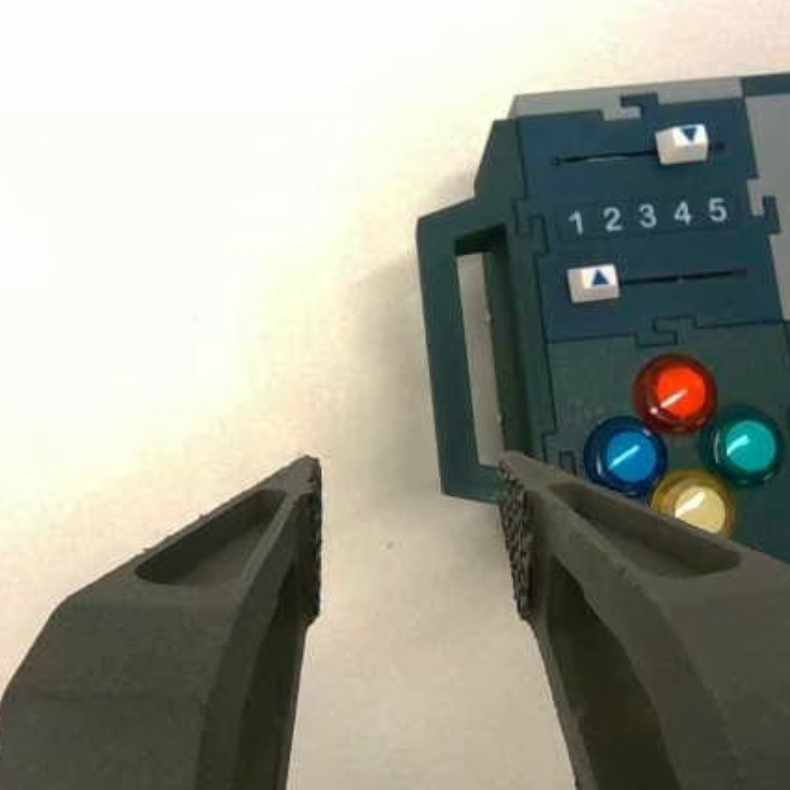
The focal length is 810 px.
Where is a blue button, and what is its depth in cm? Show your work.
Position in the image: (625, 450)
Opposite edges: (587, 440), (664, 469)
Size in the image = √((664 - 587)² + (469 - 440)²) = 82 px
Real size ≈ 3.1 cm
Depth = focal length · real size / size in the image = 810 · 3.1 / 82 = 30.6 cm
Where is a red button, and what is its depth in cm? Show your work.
Position in the image: (675, 385)
Opposite edges: (634, 394), (714, 394)
Size in the image = 714 - 634 = 80 px
Real size ≈ 3.1 cm
Depth = focal length · real size / size in the image = 810 · 3.1 / 80 = 31.4 cm
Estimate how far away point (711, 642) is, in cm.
7.3
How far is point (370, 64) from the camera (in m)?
0.44
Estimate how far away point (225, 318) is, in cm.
42.2
